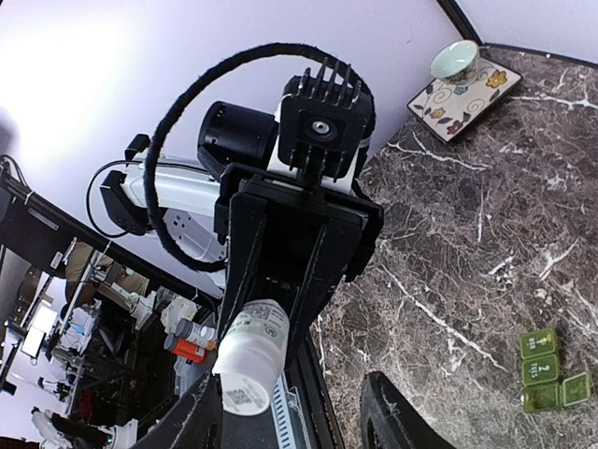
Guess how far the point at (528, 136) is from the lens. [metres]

Along the camera's viewing axis, the point at (528, 136) is 0.398 metres out.

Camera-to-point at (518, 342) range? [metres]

The range from the camera to the point at (518, 342) is 0.285 metres.

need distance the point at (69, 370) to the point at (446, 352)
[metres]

The Euclidean distance from the point at (69, 370) to the point at (446, 352) measures 3.442 metres.

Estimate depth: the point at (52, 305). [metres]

The point at (52, 305) has a depth from the camera of 2.993 metres.

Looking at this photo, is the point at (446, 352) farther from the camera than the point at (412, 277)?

No

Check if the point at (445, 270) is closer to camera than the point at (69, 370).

Yes

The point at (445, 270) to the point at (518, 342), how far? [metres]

The straight-line distance between the point at (445, 270) and the point at (518, 342) is 0.156 metres.

